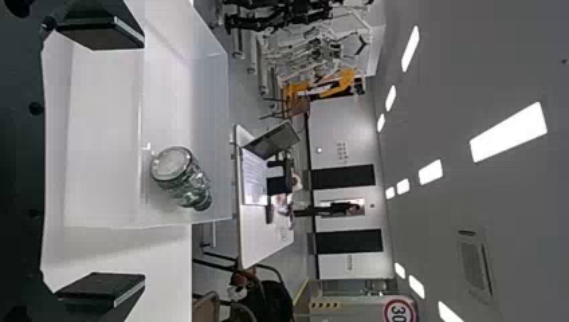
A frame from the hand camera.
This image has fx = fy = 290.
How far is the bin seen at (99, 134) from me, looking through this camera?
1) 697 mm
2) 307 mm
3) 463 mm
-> 2
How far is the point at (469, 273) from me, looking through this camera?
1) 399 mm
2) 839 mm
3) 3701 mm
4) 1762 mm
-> 3
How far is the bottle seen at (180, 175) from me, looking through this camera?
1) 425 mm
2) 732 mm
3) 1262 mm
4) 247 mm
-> 1
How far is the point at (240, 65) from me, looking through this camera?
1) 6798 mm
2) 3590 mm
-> 2
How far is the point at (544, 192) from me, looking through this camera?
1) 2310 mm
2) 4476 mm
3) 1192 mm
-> 1
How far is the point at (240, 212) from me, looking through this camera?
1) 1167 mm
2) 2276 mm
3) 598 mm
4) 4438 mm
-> 1
